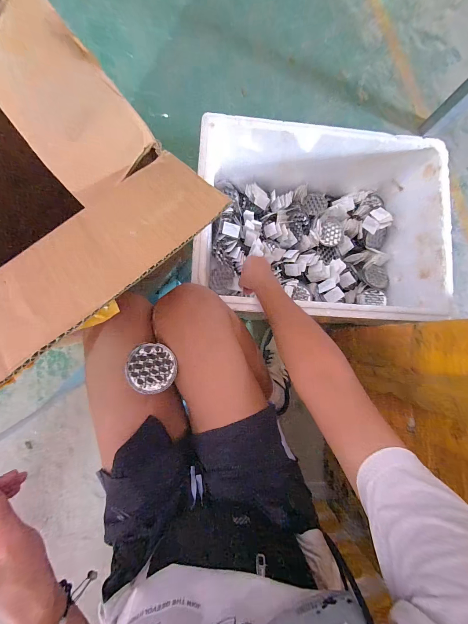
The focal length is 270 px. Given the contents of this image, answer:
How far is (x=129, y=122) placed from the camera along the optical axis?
30.2 cm

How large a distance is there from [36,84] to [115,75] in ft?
2.356

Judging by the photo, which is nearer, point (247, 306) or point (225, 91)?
point (247, 306)

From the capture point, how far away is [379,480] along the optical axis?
0.871 ft

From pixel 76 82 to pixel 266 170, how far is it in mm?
528

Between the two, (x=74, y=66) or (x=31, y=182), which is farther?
(x=31, y=182)

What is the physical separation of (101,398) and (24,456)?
1.935ft

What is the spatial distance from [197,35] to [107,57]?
0.327 m

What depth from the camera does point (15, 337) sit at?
0.240 meters

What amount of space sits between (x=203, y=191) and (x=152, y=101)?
34.09 inches

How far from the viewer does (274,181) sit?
2.540ft

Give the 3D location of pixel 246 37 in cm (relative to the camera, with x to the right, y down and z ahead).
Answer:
(4.2, -95.6, 92.4)

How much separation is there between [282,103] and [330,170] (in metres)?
0.380

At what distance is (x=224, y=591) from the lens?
0.965 feet

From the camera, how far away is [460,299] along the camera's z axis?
95.2cm

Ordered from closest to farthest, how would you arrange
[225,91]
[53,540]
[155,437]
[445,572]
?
1. [445,572]
2. [155,437]
3. [53,540]
4. [225,91]

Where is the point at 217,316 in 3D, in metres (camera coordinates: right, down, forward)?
(-0.027, 0.007, 0.446)

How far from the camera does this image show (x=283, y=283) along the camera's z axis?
2.506ft

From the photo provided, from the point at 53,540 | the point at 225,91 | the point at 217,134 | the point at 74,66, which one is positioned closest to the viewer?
the point at 74,66

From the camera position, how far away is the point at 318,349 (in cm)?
39.8

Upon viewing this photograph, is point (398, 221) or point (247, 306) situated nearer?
point (247, 306)

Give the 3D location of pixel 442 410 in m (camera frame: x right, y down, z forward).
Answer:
(0.325, 0.154, 0.413)

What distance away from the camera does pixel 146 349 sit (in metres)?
0.419
